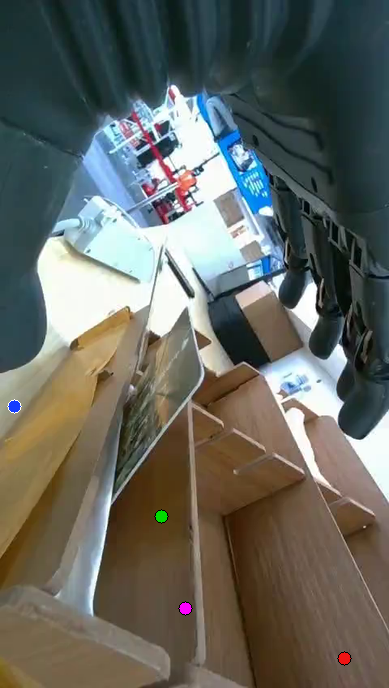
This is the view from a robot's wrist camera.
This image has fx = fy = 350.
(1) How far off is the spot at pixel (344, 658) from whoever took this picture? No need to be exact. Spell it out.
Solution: twelve centimetres
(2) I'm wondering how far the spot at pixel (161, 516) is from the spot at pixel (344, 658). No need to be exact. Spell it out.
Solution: eight centimetres
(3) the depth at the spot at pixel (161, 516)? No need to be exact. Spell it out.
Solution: eleven centimetres
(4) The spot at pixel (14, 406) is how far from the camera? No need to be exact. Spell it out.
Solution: eighteen centimetres
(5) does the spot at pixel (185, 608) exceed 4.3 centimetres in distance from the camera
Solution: yes
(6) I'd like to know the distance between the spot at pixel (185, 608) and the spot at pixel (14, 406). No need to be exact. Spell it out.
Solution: fourteen centimetres
